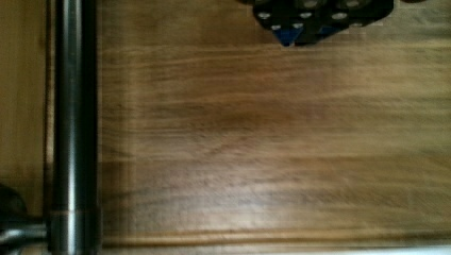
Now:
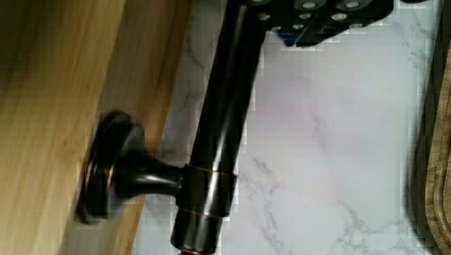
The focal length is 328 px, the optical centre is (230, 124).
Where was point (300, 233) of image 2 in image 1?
out of view
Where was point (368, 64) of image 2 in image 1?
out of view
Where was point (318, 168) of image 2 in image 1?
out of view
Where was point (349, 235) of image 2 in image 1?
out of view
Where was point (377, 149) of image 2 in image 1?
out of view
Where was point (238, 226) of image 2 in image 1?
out of view
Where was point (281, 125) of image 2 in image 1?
out of view
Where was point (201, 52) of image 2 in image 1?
out of view
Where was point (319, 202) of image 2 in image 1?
out of view
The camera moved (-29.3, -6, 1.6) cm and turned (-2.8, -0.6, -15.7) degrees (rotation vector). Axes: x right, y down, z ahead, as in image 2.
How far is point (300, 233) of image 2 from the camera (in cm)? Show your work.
In image 1: out of view, so can't triangulate
Depth by eye ≈ 23.2 cm
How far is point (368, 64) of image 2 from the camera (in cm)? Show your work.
In image 1: out of view, so can't triangulate
Depth by eye ≈ 24.8 cm
